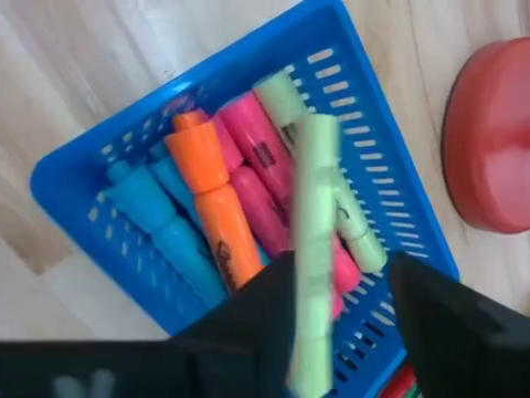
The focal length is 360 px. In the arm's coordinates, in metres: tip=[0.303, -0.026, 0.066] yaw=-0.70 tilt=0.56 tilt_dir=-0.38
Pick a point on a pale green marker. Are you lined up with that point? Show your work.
Pale green marker: at (316, 166)
Going straight down, the gripper lands at: (266, 222)
Error right in the picture ≈ 0.014 m
Error up in the picture ≈ 0.026 m
Picture right, in the arm's axes = (cos(yaw), sin(yaw)) = (cos(-0.70), sin(-0.70)) = (0.765, -0.644)
Picture up, in the arm's axes = (-sin(yaw), cos(yaw)) = (0.644, 0.765)
Move = error right × picture right + error up × picture up = 0.014 × (0.765, -0.644) + 0.026 × (0.644, 0.765) = (0.027, 0.011) m
New position = tip + move = (0.303, -0.026) + (0.027, 0.011) = (0.330, -0.015) m
Length of the move = √(0.027² + 0.011²) = 0.029 m
Lined up (within 0.02 m)? 0.029 ≥ 0.02, so no
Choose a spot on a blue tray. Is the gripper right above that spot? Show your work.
Blue tray: at (383, 166)
Going straight down, the gripper lands at: (266, 222)
Error right in the picture ≈ 0.051 m
Error up in the picture ≈ 0.023 m
Picture right, in the arm's axes = (cos(yaw), sin(yaw)) = (cos(-0.70), sin(-0.70)) = (0.765, -0.644)
Picture up, in the arm's axes = (-sin(yaw), cos(yaw)) = (0.644, 0.765)
Move = error right × picture right + error up × picture up = 0.051 × (0.765, -0.644) + 0.023 × (0.644, 0.765) = (0.054, -0.015) m
New position = tip + move = (0.303, -0.026) + (0.054, -0.015) = (0.357, -0.041) m
Length of the move = √(0.054² + (-0.015)²) = 0.056 m
Lined up (within 0.02 m)? 0.056 ≥ 0.02, so no
